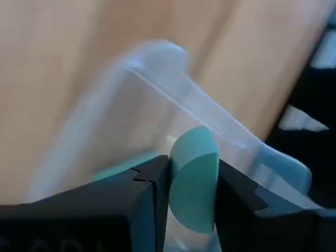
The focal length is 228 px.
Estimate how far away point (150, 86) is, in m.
0.19
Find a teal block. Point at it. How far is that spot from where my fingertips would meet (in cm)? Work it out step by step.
Where the fingertips would meet: pixel (186, 168), depth ~ 11.0 cm
Teal block: pixel (193, 178), depth ~ 8.2 cm
Ahead = object depth - fingertip depth = 8.2 - 11.0 = -2.8 cm
Right of the fingertips ~ 0.0 cm
Down from the fingertips ~ -0.1 cm
Straight-line distance = sqrt(ahead**2 + right**2 + down**2) = sqrt((-2.8)**2 + 0.0**2 + (-0.1)**2) = 2.8 cm
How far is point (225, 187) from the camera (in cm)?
7.8
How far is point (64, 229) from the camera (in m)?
0.04
